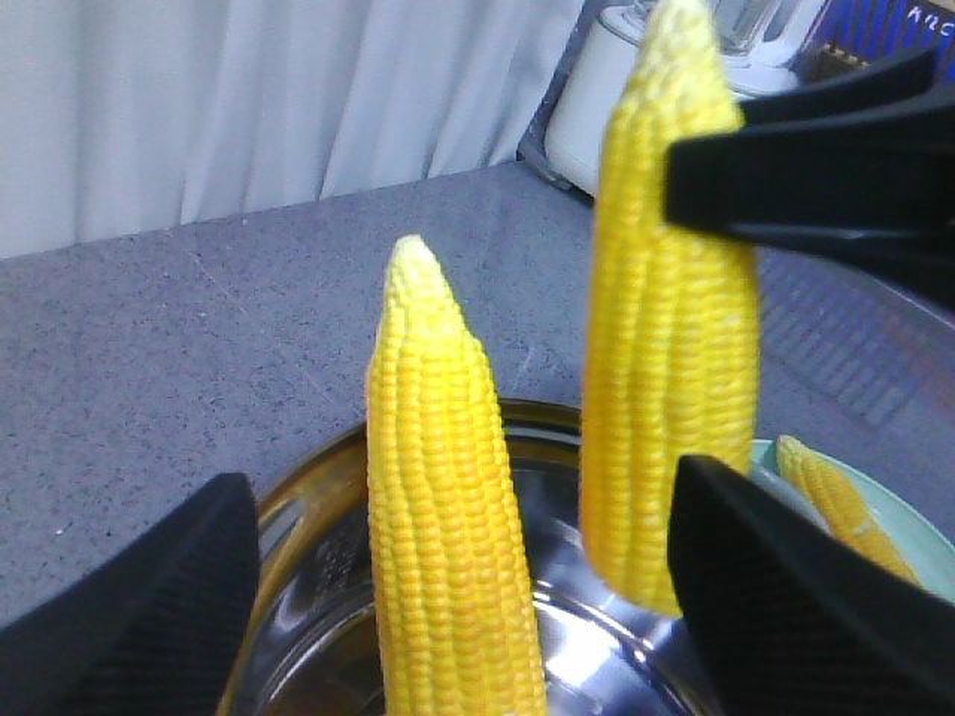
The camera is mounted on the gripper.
(1) So is the cob at (672, 373) left of the fingers, or right of them?
Solution: right
(2) How far to go forward till I'm level with the cob at (672, 373)? Give it in centimetres.
Solution: around 7.5 centimetres
